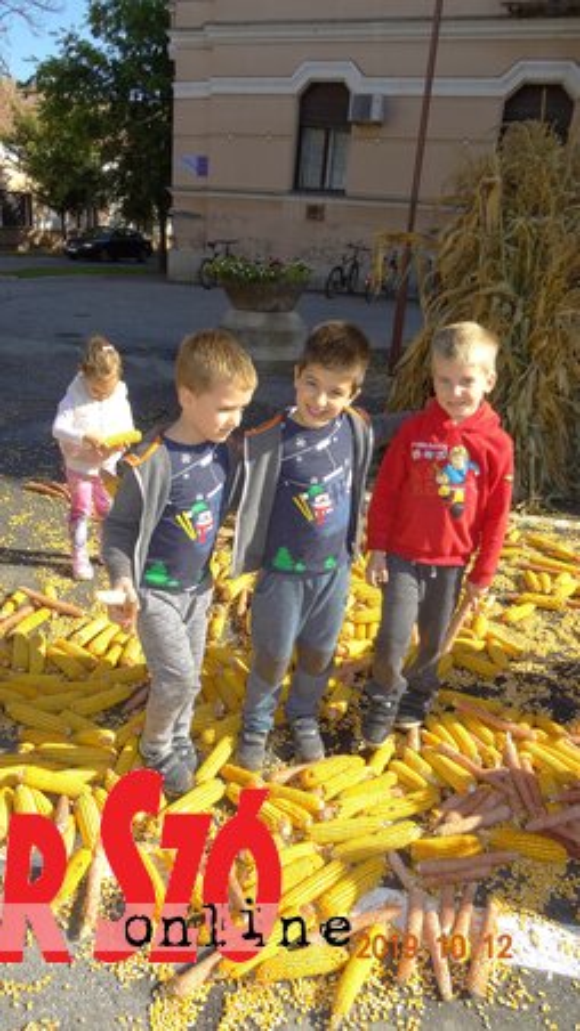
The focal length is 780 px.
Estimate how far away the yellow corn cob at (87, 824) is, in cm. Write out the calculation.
Edges: (83, 793), (94, 849)
Actual span ≈ 23.8 cm
Span in pixels = √((94 - 83)² + (849 - 793)²) = 57 px
Distance = focal length × actual span / span in pixels = 780 × 23.8 / 57 = 325.7 cm
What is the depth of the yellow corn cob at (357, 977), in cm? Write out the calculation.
Edges: (382, 923), (329, 1027)
Actual span ≈ 40.1 cm
Span in pixels = √((382 - 329)² + (1027 - 923)²) = 117 px
Distance = focal length × actual span / span in pixels = 780 × 40.1 / 117 = 267.3 cm
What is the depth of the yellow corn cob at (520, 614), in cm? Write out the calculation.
Edges: (502, 620), (534, 604)
Actual span ≈ 24.8 cm
Span in pixels = √((534 - 502)² + (620 - 604)²) = 36 px
Distance = focal length × actual span / span in pixels = 780 × 24.8 / 36 = 537.3 cm
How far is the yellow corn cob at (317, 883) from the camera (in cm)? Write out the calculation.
Edges: (280, 911), (345, 864)
Actual span ≈ 31.0 cm
Span in pixels = √((345 - 280)² + (911 - 864)²) = 80 px
Distance = focal length × actual span / span in pixels = 780 × 31.0 / 80 = 302.2 cm
